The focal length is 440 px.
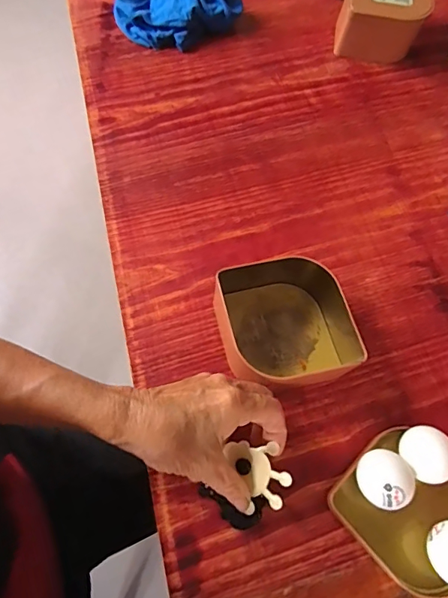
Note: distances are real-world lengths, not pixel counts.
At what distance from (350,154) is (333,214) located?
0.279ft

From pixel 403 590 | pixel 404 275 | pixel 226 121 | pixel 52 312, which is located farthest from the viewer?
pixel 52 312

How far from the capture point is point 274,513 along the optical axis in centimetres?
36.0

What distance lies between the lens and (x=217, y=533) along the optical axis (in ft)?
1.16

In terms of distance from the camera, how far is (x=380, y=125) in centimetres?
50.5

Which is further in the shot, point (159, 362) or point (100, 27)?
point (100, 27)

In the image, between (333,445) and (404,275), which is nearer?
(333,445)

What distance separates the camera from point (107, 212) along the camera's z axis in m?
0.44

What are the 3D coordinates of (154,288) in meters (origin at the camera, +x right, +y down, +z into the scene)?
(-0.067, -0.011, 0.418)

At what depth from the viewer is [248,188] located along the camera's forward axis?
463 millimetres

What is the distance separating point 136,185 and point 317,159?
20.3 centimetres

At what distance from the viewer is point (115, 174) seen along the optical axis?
1.508ft

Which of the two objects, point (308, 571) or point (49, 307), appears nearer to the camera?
point (308, 571)

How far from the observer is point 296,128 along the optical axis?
49.8cm

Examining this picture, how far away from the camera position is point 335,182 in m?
0.47

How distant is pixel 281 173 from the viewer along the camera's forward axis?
0.47 meters

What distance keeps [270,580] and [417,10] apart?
0.59 meters

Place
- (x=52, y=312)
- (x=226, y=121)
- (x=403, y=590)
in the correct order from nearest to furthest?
(x=403, y=590) < (x=226, y=121) < (x=52, y=312)

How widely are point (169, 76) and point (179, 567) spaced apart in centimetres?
50.1

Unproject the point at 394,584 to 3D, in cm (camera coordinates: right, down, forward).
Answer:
(12.0, 20.1, 34.9)

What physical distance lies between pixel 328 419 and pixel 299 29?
19.33 inches

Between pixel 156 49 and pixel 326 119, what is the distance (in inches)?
9.25

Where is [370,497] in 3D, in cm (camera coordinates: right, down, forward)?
(10.4, 14.0, 34.2)
